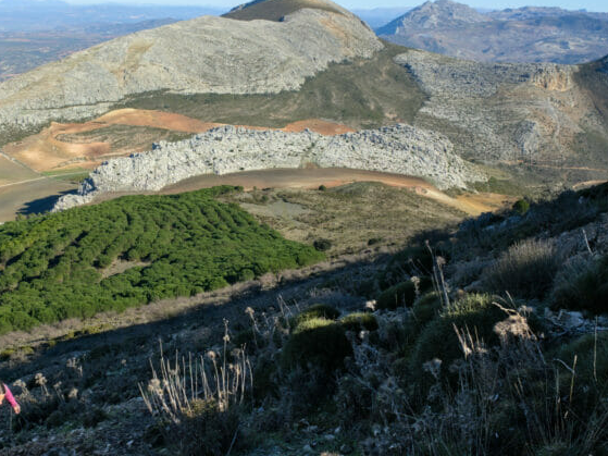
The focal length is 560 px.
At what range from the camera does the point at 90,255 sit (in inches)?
1154

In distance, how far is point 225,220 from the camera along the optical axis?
3662cm

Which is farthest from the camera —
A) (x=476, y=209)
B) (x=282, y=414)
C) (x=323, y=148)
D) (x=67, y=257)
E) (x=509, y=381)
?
(x=323, y=148)

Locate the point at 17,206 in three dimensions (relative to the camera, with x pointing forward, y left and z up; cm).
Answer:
(4574, 2494, 186)

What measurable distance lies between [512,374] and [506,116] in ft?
279

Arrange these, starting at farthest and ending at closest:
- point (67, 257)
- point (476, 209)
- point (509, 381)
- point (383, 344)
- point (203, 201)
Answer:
point (476, 209) → point (203, 201) → point (67, 257) → point (383, 344) → point (509, 381)

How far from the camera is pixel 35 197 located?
48.3m

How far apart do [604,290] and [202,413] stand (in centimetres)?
436

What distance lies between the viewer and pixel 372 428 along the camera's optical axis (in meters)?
5.03

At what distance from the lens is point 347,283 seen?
51.3 feet

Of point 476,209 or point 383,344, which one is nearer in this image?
point 383,344

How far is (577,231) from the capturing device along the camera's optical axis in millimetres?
12203

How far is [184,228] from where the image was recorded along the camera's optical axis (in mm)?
34819

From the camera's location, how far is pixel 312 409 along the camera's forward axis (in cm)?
657

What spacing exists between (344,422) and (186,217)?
31999 millimetres

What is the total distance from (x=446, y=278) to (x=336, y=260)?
1634 cm

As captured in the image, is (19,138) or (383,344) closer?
(383,344)

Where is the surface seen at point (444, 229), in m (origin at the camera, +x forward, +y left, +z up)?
(31.80, -7.28, 0.00)

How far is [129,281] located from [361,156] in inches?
1452

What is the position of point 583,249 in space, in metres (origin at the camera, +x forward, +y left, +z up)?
(9.33, -4.13, -0.30)

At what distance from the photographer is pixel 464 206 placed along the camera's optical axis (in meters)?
49.4

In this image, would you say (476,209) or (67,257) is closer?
(67,257)

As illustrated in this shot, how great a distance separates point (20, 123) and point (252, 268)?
56.3m
